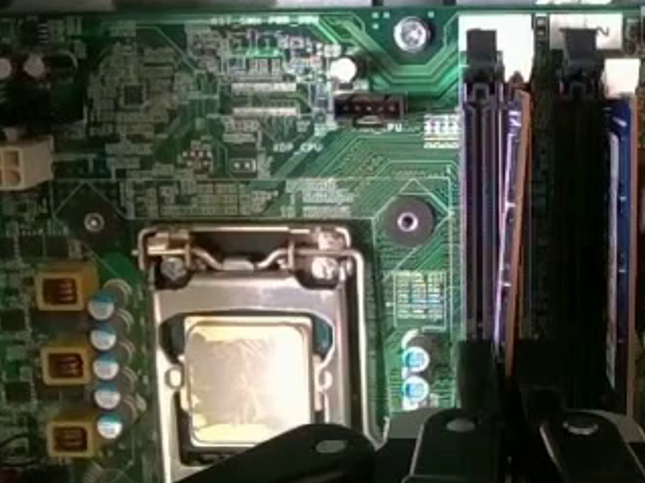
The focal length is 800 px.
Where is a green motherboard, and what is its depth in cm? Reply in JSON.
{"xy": [5, 171], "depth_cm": 17.8}
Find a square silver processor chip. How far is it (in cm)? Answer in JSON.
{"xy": [248, 364], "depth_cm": 18.8}
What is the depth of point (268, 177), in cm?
18.7
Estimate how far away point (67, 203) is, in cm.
19.0
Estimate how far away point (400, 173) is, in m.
0.187
